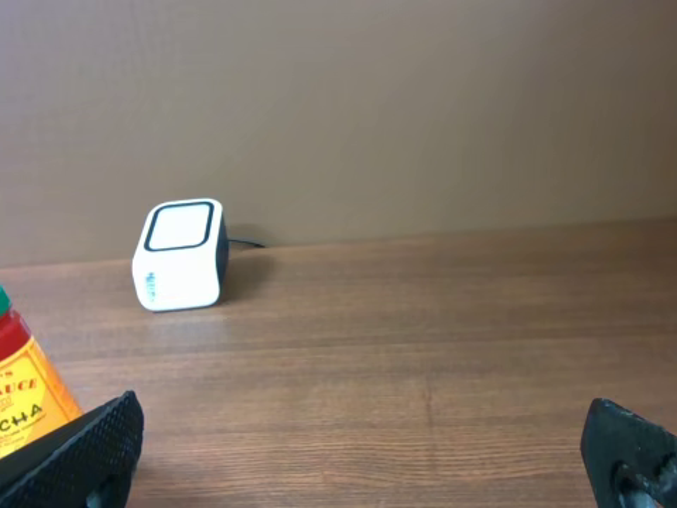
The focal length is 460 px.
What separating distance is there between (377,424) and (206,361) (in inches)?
6.91

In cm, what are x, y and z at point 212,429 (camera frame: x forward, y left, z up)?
(35.1, 9.5, -13.3)

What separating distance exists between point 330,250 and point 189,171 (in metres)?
0.210

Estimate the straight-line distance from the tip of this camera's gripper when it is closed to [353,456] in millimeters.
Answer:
243

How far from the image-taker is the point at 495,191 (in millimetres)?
603

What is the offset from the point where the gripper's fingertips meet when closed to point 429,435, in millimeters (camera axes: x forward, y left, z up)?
(228, -60, -95)

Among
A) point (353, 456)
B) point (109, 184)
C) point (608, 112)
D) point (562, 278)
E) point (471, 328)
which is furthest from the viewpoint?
point (109, 184)

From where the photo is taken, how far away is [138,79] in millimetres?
554

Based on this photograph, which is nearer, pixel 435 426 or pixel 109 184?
pixel 435 426

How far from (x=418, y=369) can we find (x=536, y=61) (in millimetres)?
395

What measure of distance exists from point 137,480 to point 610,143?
62.4 cm

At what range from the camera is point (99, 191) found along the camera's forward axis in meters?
0.620

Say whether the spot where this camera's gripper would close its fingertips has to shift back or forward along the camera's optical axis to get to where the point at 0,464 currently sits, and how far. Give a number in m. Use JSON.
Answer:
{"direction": "back", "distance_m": 0.028}

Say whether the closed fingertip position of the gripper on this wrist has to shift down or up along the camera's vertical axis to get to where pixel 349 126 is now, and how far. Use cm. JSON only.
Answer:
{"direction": "up", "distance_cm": 19.4}

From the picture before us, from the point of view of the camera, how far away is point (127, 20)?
52.6 centimetres

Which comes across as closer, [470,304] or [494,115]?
[470,304]

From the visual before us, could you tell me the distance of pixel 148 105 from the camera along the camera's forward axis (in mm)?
568

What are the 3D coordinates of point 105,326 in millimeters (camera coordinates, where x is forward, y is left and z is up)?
(500, 248, -78)

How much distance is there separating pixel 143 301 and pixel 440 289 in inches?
12.79

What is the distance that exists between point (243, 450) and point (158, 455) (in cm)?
6.1

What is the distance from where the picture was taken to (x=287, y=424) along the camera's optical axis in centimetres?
34.7

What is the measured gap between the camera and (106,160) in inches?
23.65

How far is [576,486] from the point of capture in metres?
0.275

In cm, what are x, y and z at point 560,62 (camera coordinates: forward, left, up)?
(53.0, -26.6, 22.9)

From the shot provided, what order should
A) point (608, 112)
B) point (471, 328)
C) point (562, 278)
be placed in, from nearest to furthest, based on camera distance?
1. point (471, 328)
2. point (562, 278)
3. point (608, 112)

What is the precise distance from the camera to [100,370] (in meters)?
0.431

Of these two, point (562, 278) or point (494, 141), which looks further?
point (494, 141)
